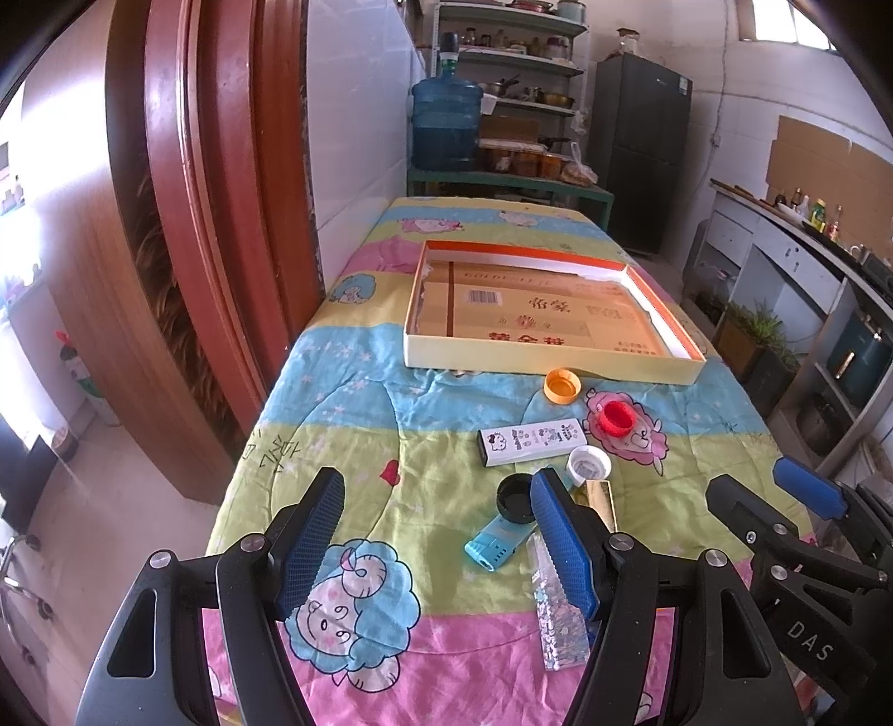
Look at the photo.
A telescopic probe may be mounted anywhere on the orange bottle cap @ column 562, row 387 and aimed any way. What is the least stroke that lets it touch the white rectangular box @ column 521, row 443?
2.7 centimeters
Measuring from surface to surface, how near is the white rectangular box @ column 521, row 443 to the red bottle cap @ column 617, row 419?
2.2 centimeters
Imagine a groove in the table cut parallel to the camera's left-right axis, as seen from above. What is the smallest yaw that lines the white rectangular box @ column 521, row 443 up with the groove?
9°
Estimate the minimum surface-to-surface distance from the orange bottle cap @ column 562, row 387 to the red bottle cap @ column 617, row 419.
2.4 centimeters
